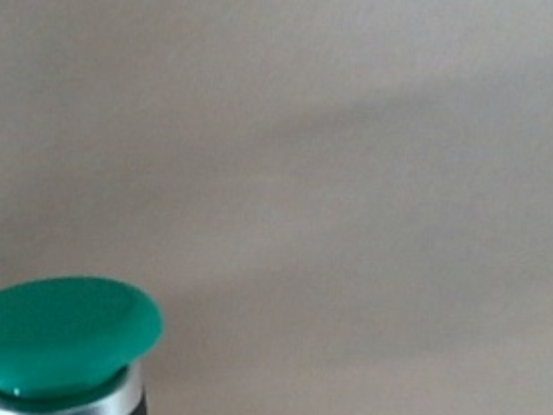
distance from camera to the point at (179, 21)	0.20 m
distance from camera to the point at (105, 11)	0.20 m
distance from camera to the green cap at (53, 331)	0.13 m
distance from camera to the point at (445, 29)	0.21 m
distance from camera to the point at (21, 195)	0.22 m
